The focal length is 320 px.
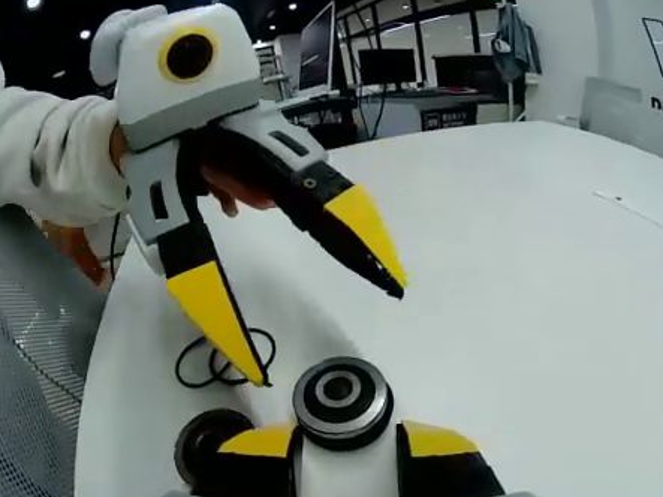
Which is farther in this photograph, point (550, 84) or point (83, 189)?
point (550, 84)

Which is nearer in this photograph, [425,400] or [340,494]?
[340,494]

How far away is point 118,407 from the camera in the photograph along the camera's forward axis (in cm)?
14.7

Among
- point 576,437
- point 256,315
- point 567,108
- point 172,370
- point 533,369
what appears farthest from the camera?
point 567,108

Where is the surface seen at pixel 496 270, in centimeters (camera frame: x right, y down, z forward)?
(11.9, 1.4, 20.9)

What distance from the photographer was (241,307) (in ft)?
0.72

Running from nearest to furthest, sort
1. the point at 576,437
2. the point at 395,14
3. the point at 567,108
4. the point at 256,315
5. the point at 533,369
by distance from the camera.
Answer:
the point at 576,437 → the point at 533,369 → the point at 256,315 → the point at 567,108 → the point at 395,14

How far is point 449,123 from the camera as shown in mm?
1999

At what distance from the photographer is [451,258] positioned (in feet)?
0.76

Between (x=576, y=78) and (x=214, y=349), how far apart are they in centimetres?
256.2

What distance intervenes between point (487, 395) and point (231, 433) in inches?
4.63

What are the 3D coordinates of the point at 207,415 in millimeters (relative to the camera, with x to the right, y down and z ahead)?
(-57, 74, 121)

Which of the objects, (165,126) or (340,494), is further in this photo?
(165,126)

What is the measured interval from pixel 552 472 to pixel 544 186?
357mm

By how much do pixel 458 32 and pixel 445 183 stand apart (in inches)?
146.12

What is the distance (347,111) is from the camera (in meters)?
0.82

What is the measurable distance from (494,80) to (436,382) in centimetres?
263.9

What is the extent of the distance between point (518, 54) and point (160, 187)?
2464mm

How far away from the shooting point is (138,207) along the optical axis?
0.12 meters

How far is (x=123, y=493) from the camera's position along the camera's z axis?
97mm

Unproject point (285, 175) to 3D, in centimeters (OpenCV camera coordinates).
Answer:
(-2.1, -3.3, 14.0)

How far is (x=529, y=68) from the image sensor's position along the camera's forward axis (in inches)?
67.22

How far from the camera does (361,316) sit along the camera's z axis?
193mm
